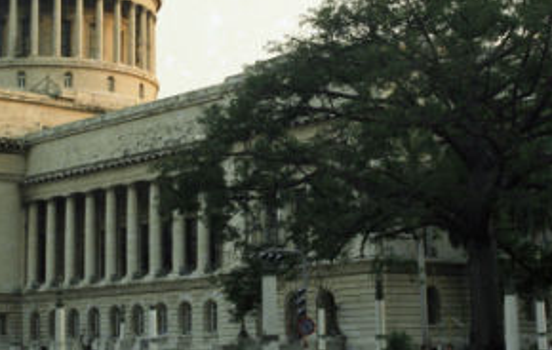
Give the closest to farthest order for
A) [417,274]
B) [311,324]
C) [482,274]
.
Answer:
[311,324] < [482,274] < [417,274]

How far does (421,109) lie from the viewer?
1610 inches

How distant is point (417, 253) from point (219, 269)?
1591cm

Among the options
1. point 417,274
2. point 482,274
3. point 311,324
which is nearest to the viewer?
point 311,324

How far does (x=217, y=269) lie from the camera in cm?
7618

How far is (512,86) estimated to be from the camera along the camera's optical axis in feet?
143

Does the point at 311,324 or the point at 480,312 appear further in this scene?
the point at 480,312

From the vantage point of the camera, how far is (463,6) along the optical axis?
4092 centimetres

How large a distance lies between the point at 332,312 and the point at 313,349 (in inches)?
200

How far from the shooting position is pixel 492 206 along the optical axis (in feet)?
143

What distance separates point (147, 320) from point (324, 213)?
111ft

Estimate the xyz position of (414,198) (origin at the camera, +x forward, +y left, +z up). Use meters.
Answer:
(43.40, -4.85, -0.83)

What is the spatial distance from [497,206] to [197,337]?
37076mm

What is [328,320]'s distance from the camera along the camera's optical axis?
71.0 meters

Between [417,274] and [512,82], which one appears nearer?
[512,82]

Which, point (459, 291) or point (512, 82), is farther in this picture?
point (459, 291)

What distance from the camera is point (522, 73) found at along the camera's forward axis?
42040 mm

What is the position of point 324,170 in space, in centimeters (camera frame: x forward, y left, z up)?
(4484, -177, 18)

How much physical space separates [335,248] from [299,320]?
25.2 feet

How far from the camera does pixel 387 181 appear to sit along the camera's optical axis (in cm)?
4493

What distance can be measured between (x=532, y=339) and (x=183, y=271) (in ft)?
74.5

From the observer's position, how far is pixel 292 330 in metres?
70.2

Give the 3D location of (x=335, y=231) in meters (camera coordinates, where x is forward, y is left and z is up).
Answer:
(43.99, -2.13, -1.99)
